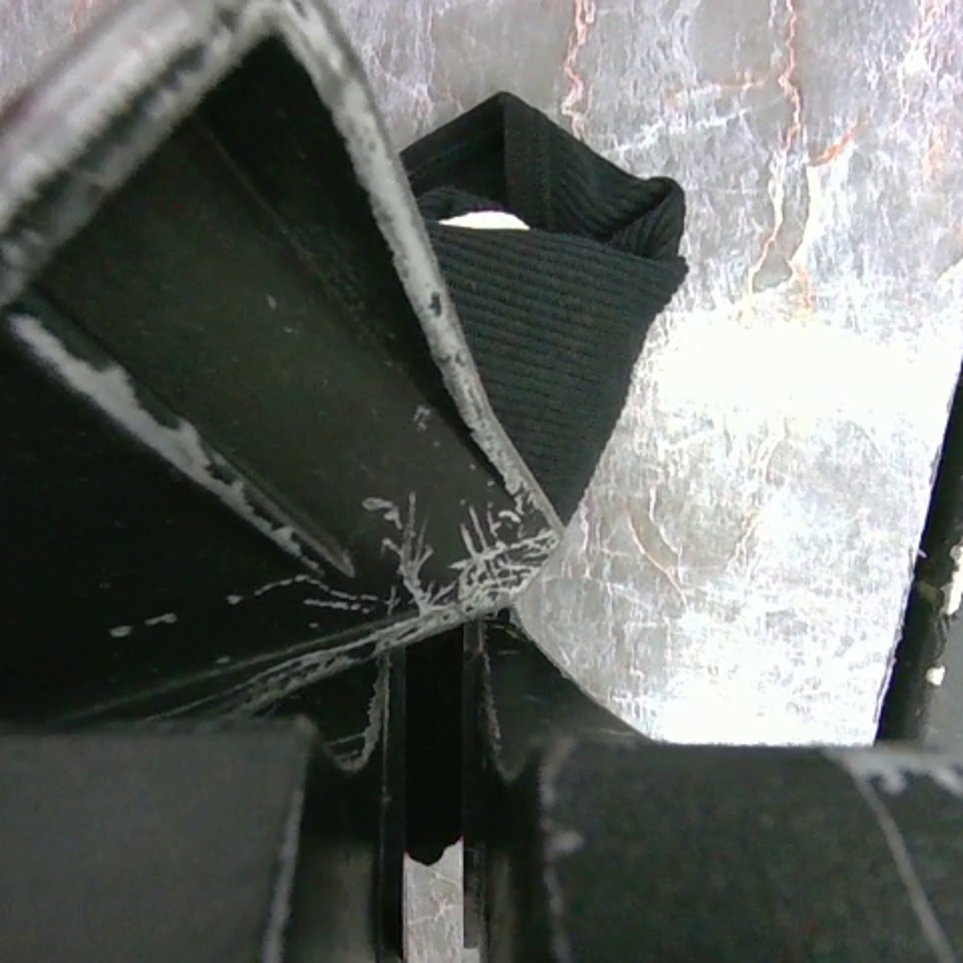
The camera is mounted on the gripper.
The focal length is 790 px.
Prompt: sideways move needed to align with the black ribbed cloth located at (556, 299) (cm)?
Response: 1.9 centimeters right

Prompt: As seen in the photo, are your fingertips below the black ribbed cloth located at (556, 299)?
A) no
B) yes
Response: B

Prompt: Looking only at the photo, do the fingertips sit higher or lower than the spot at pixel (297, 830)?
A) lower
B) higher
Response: B

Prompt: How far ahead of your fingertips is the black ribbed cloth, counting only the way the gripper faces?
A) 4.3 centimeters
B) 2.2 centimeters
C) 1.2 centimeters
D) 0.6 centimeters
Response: B

